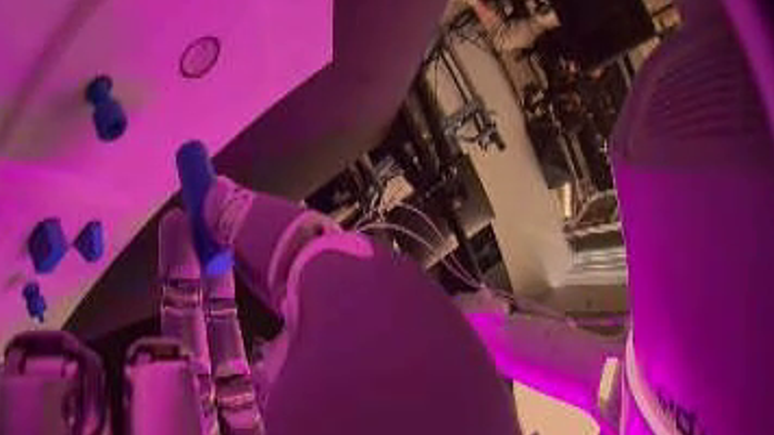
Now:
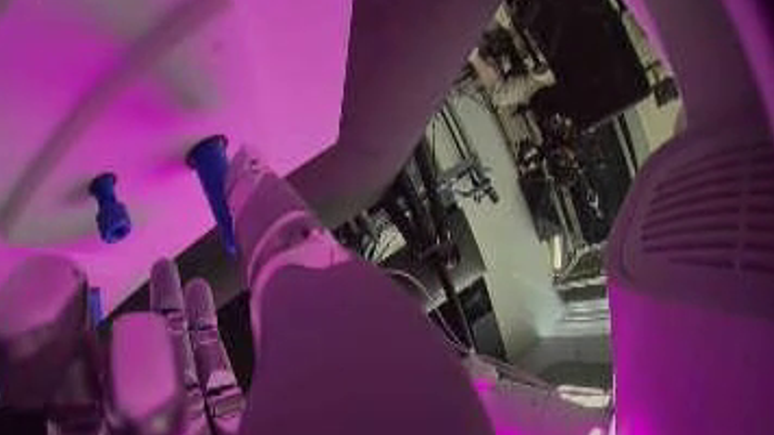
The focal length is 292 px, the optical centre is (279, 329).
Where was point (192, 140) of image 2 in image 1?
[185, 39]
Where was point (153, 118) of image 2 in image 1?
[147, 15]
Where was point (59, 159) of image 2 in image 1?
[58, 58]
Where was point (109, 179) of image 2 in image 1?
[105, 82]
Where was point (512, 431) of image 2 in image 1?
[523, 366]
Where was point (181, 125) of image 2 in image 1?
[175, 24]
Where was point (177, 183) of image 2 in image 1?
[173, 94]
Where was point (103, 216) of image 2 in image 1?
[99, 114]
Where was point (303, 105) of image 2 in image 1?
[294, 13]
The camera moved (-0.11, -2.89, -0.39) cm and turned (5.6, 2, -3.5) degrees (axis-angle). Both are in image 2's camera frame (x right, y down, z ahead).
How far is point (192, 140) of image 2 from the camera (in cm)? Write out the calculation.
Same point in image 1: (185, 39)
Lens distortion: too large to triangulate
Depth ≈ 11.8 cm
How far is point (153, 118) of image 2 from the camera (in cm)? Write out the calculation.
Same point in image 1: (147, 15)
Lens distortion: too large to triangulate
Depth ≈ 9.2 cm
